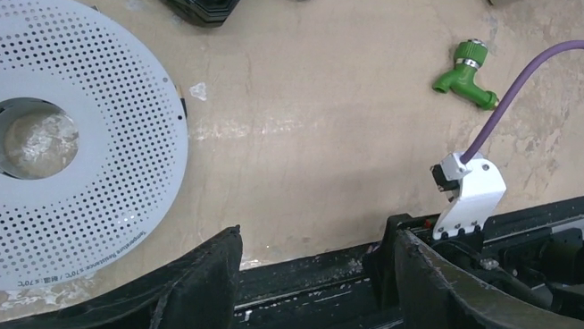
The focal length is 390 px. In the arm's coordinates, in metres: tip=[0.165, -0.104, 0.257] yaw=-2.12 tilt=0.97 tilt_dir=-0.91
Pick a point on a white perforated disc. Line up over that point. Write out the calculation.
White perforated disc: at (45, 229)
Where the gripper would land: (208, 204)
Gap right in the image ~ -0.118 m
Gap up in the image ~ -0.011 m
Image right, in the arm's axes = (cos(yaw), sin(yaw)) = (cos(-2.12), sin(-2.12)) = (-0.522, -0.853)
Image up, in the arm's axes = (-sin(yaw), cos(yaw)) = (0.853, -0.522)
Move = gap right * image right + gap up * image up = -0.118 * (-0.522, -0.853) + (-0.011) * (0.853, -0.522) = (0.052, 0.106) m
Target = tip + move = (0.165, -0.104) + (0.052, 0.106) = (0.217, 0.002) m
Distance to move = sqrt(0.052**2 + 0.106**2) = 0.118 m
Already lined up (within 0.02 m)? 0.118 >= 0.02, so no
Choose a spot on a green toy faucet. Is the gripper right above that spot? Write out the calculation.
Green toy faucet: at (457, 80)
Where the gripper would land: (208, 204)
Gap right in the image ~ 0.303 m
Gap up in the image ~ 0.158 m
Image right, in the arm's axes = (cos(yaw), sin(yaw)) = (cos(-2.12), sin(-2.12)) = (-0.522, -0.853)
Image up, in the arm's axes = (-sin(yaw), cos(yaw)) = (0.853, -0.522)
Move = gap right * image right + gap up * image up = 0.303 * (-0.522, -0.853) + 0.158 * (0.853, -0.522) = (-0.023, -0.341) m
Target = tip + move = (0.165, -0.104) + (-0.023, -0.341) = (0.142, -0.445) m
Distance to move = sqrt((-0.023)**2 + (-0.341)**2) = 0.342 m
Lined up (within 0.02 m)? 0.342 >= 0.02, so no
